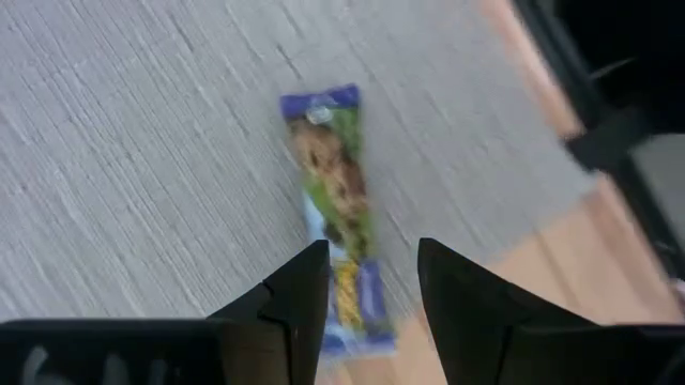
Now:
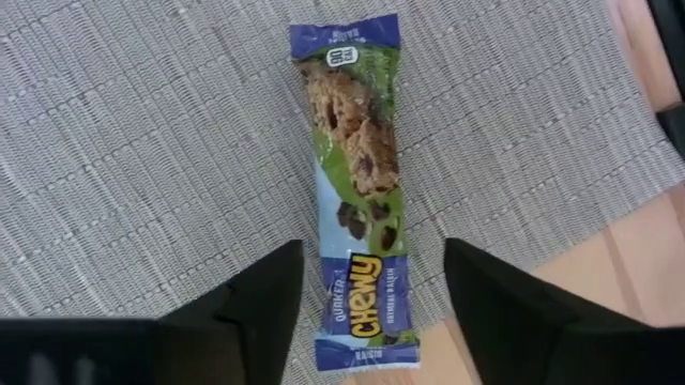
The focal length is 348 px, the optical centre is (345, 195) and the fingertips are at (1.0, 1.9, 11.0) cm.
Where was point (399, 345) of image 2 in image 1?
[381, 336]
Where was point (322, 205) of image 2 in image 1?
[311, 224]
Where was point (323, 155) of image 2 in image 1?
[309, 187]
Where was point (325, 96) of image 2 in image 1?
[309, 145]
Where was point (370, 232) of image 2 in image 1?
[350, 244]
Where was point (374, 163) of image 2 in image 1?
[348, 191]
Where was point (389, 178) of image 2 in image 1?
[361, 202]
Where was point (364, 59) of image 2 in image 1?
[335, 116]
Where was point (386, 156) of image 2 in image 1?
[358, 186]
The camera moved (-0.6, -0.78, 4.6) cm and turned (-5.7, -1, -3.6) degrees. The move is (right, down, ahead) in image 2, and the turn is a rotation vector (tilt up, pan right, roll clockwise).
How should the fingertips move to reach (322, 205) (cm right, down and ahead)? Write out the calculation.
In image 1: (311, 224)
Lens distortion: small
With the camera's turn undone = (311, 224) rotated by (5.7, 1, 3.6) degrees = (317, 187)
Disparity in y = 187 - 205 = -18 px
Pixels from centre = 187 - 195 = -8 px
Depth = (focal length * move down - pixels from centre * move ahead) / disparity = (348 * (-0.78) - (-8) * 4.6) / (-18) = (-271.44 - (-36.8)) / (-18) = -234.64 / (-18) = 13.0 cm
Right of the camera = (x - centre x) * depth / focal length = (322 - 345) * 13.0 / 348 = -0.9 cm
Down from the camera = (y - centre y) * depth / focal length = (205 - 195) * 13.0 / 348 = 0.4 cm
From the fingertips = (right, down, depth) - fingertips = (-0.9, 0.4, 13.0) - (1.0, 1.9, 11.0) = (-1.9, -1.5, 2.0) cm
Is that point where the fingertips would close? no
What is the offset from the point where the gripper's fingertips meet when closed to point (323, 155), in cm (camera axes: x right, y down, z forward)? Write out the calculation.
In image 1: (309, 187)
Lens distortion: small
With the camera's turn undone = (309, 187) rotated by (5.7, 1, 3.6) degrees = (317, 150)
Disparity in x = 317 - 323 = -6 px, too small to triangulate
Depth ~ 13.1 cm
Right of the camera = (x - centre x) * depth / focal length = (323 - 345) * 13.1 / 348 = -0.8 cm
Down from the camera = (y - centre y) * depth / focal length = (155 - 195) * 13.1 / 348 = -1.5 cm
From the fingertips = (right, down, depth) - fingertips = (-0.8, -1.5, 13.1) - (1.0, 1.9, 11.0) = (-1.8, -3.4, 2.1) cm
Is that point where the fingertips would close? no
